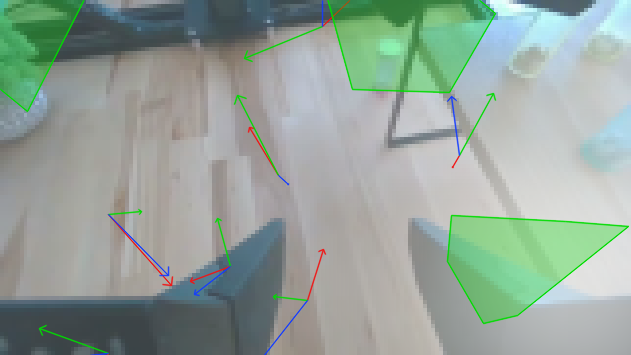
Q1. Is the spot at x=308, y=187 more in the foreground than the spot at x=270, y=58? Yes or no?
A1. Yes

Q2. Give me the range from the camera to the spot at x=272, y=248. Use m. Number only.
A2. 0.083

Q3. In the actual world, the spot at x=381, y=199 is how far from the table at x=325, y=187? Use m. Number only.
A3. 0.059

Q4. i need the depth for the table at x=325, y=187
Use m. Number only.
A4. 0.342

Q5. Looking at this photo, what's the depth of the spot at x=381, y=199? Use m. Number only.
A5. 0.335

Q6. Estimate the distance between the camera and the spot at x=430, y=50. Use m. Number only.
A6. 0.234

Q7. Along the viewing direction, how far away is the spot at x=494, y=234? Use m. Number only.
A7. 0.313

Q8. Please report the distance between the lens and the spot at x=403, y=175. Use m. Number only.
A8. 0.349

